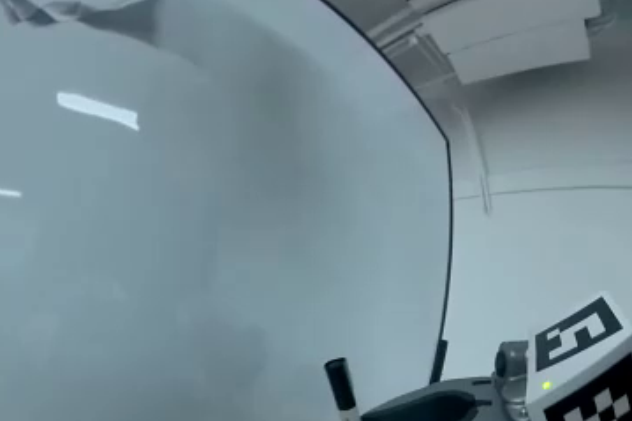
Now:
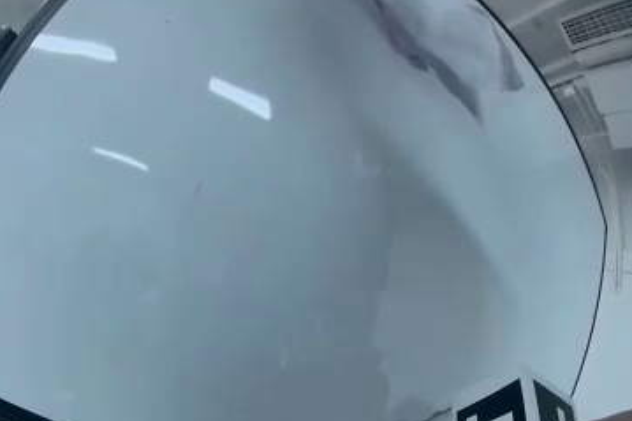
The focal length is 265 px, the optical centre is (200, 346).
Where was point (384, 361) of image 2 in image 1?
[3, 358]
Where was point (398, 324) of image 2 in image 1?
[3, 312]
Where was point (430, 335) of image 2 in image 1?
[64, 310]
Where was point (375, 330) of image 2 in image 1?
out of view
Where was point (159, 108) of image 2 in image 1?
out of view
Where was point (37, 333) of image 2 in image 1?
out of view
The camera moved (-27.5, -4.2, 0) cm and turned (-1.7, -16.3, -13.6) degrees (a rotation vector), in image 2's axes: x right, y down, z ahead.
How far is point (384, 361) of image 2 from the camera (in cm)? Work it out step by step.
Same point in image 1: (3, 358)
Lens distortion: too large to triangulate
Depth by eye ≈ 22.6 cm
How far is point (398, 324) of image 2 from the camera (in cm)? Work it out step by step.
Same point in image 1: (3, 312)
Lens distortion: too large to triangulate
Depth by eye ≈ 21.7 cm
